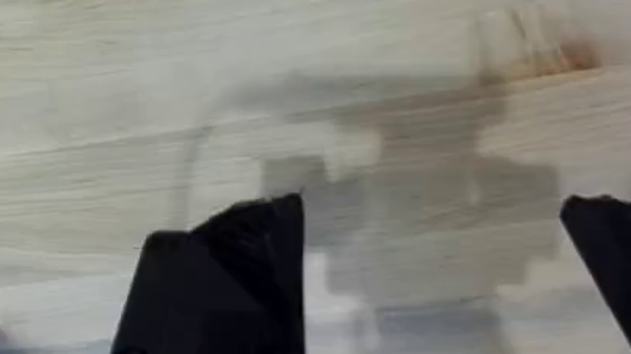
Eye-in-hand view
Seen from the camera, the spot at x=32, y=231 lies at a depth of 402 millimeters.
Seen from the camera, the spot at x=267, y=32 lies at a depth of 380 millimeters.
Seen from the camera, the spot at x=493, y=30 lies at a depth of 368 millimeters.
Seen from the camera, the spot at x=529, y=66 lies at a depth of 368 millimeters.
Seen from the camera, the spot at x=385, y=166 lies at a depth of 380 millimeters.
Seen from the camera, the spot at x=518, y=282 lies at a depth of 379 millimeters.
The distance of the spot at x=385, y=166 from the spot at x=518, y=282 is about 116 millimeters.
